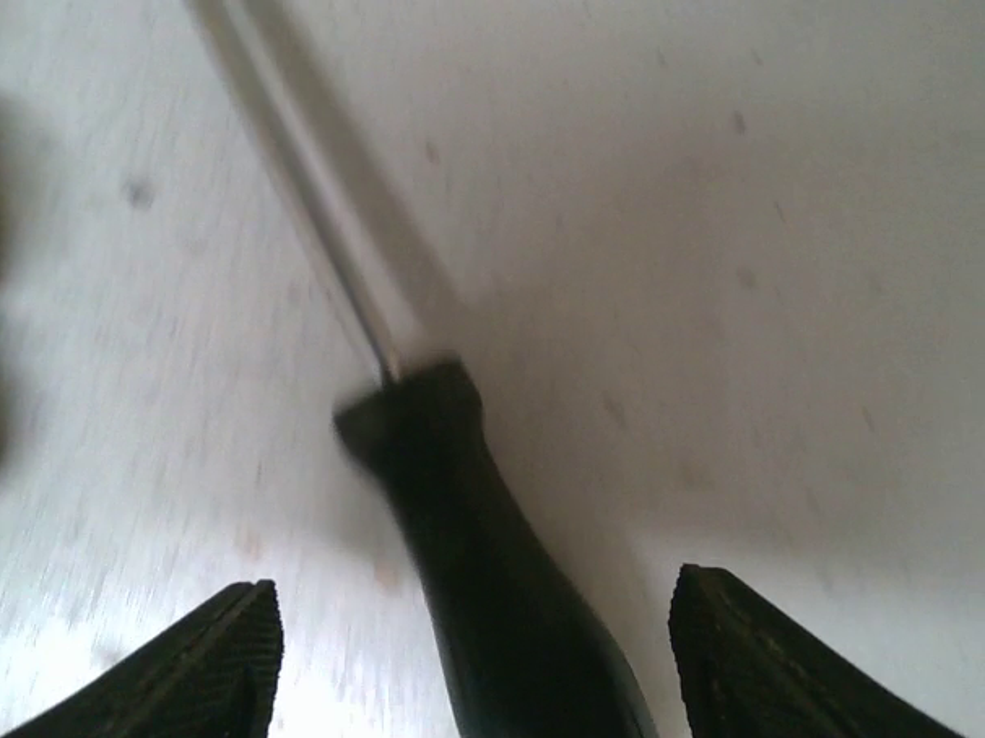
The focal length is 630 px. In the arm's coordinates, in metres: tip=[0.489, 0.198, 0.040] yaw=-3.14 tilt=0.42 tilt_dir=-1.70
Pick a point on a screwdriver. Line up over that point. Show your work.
Screwdriver: pixel (546, 698)
Spot straight below the gripper: (465, 605)
Error right in the picture ≈ 0.011 m
Error up in the picture ≈ -0.011 m
Picture right, in the arm's axes = (cos(yaw), sin(yaw)) = (cos(-3.14), sin(-3.14)) = (-1.000, -0.002)
Picture up, in the arm's axes = (-sin(yaw), cos(yaw)) = (0.002, -1.000)
Move = error right × picture right + error up × picture up = 0.011 × (-1.000, -0.002) + (-0.011) × (0.002, -1.000) = (-0.011, 0.011) m
Target = tip + move = (0.489, 0.198) + (-0.011, 0.011) = (0.478, 0.209) m
Length of the move = √((-0.011)² + 0.011²) = 0.016 m
Already lined up (within 0.02 m)? 0.016 < 0.02, so yes
